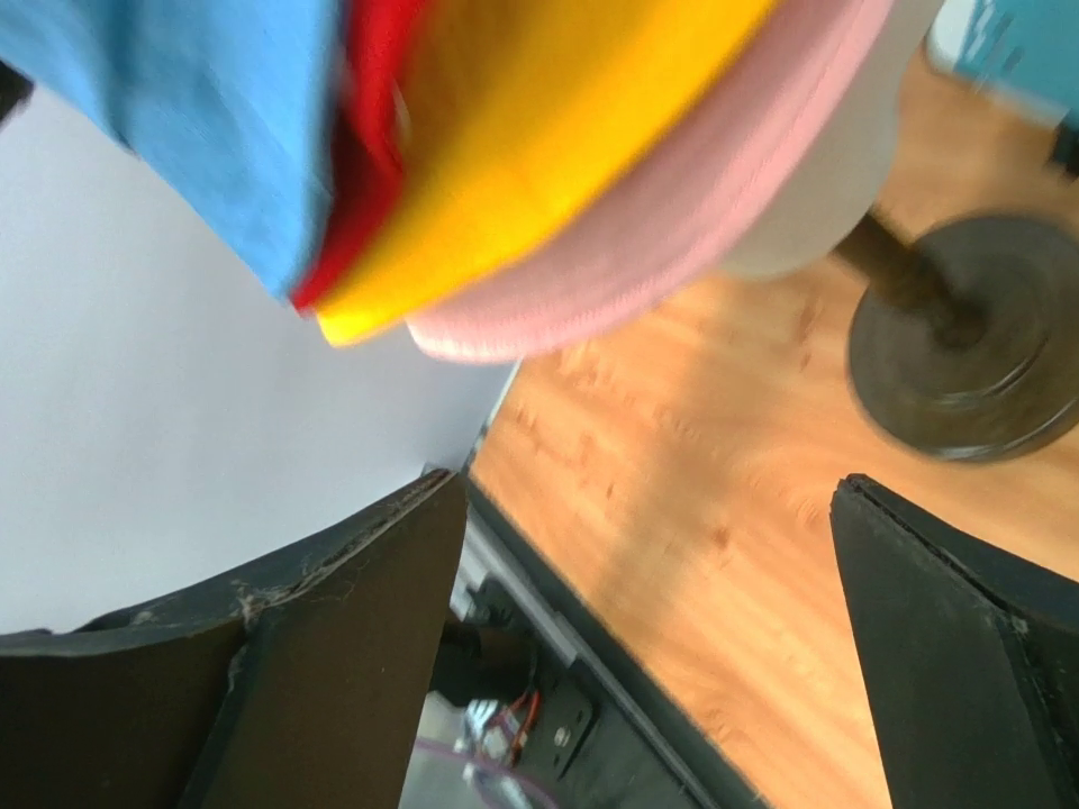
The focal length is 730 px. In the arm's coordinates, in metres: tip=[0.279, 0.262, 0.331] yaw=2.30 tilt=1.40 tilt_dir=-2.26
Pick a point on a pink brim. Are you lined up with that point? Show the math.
Pink brim: at (678, 219)
Going straight down, the gripper lands at: (1075, 642)
Gap right in the picture ≈ 0.010 m, ignoring height (the point only appears left of the landing spot because of the viewpoint)
Gap up in the picture ≈ 0.065 m
Picture right, in the arm's axes = (cos(yaw), sin(yaw)) = (cos(2.30), sin(2.30)) = (-0.666, 0.746)
Picture up, in the arm's axes = (-sin(yaw), cos(yaw)) = (-0.746, -0.666)
Move = gap right × picture right + gap up × picture up = 0.010 × (-0.666, 0.746) + 0.065 × (-0.746, -0.666) = (-0.055, -0.036) m
Target = tip + move = (0.279, 0.262) + (-0.055, -0.036) = (0.224, 0.226) m
Distance to move = √((-0.055)² + (-0.036)²) = 0.066 m
Lined up (within 0.02 m)? 0.066 ≥ 0.02, so no
